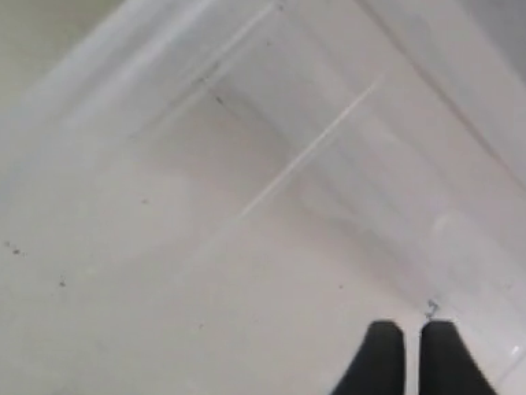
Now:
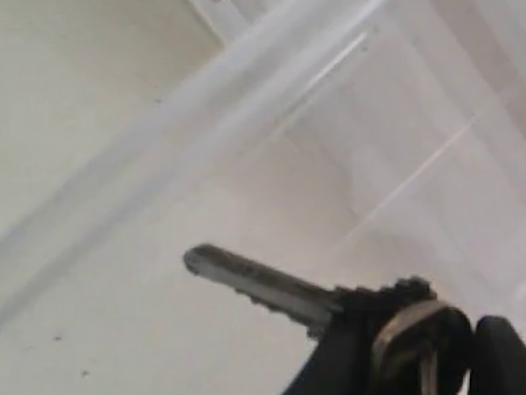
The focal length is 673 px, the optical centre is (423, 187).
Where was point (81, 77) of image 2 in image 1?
[55, 97]
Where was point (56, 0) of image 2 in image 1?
[26, 28]
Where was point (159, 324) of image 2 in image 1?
[147, 317]
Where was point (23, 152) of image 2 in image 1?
[9, 170]
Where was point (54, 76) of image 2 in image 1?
[30, 98]
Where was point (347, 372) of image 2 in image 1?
on the gripper
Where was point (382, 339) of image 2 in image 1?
on the gripper
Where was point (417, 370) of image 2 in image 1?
on the gripper
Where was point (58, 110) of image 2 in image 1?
[36, 129]
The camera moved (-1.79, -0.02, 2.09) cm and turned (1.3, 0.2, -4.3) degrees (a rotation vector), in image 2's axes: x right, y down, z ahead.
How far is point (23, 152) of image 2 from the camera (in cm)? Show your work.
Same point in image 1: (9, 170)
Lens distortion: small
With the camera's turn undone = (9, 170) rotated by (-1.3, -0.2, 4.3) degrees = (8, 154)
Shift in x = 8 - 23 = -15 px
Pixels from centre = 8 - 423 = -415 px
Depth = (focal length * move right - pixels from centre * move ahead) / shift = (673 * (-1.79) - (-415) * 2.09) / (-15) = (-1204.67 - (-867.35)) / (-15) = -337.32 / (-15) = 22.5 cm
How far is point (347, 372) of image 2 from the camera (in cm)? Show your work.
Same point in image 1: it moves with the camera, so can't triangulate
Depth by eye ≈ 9.2 cm
